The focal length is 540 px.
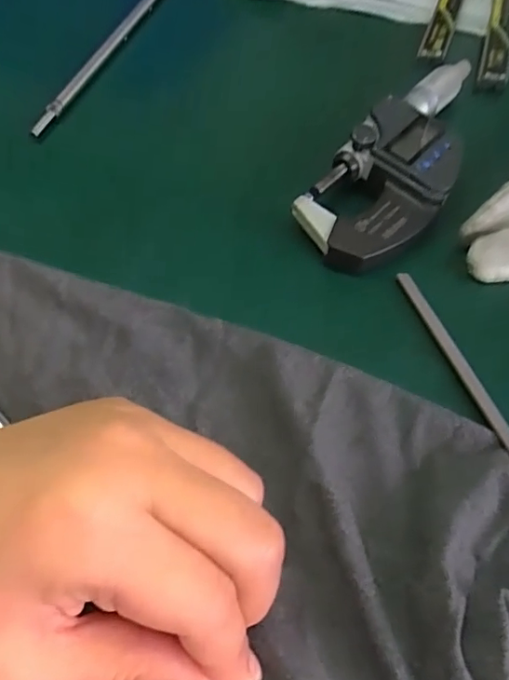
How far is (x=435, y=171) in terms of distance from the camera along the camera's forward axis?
10.10 inches

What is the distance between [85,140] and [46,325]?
375 mm

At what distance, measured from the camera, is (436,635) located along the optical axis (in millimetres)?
143

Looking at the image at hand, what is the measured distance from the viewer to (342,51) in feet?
1.348

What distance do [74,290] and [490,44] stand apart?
0.959 feet

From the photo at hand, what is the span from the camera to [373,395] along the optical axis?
0.656 feet

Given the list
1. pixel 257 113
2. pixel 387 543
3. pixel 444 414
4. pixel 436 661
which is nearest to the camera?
pixel 436 661

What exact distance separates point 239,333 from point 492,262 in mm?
115

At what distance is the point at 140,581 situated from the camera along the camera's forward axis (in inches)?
4.41

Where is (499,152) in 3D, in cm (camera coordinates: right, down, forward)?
(14.0, -10.5, 33.0)

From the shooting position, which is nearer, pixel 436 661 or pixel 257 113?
pixel 436 661

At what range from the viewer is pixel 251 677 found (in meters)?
0.140

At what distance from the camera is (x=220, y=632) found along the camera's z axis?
12.3cm

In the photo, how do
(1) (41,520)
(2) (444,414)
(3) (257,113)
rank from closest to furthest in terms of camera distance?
(1) (41,520), (2) (444,414), (3) (257,113)

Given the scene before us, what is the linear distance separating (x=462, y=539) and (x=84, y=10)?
56.4 cm

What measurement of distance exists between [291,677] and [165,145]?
49.3 centimetres

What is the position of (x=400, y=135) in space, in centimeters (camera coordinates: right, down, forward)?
(6.8, -9.4, 26.8)

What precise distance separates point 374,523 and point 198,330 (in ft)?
0.320

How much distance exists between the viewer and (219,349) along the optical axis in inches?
8.30

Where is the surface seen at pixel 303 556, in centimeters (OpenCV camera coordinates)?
(1.6, 6.9, 16.6)

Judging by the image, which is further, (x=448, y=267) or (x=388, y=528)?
(x=448, y=267)

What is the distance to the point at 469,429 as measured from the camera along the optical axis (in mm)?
197

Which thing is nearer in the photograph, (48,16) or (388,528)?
(388,528)
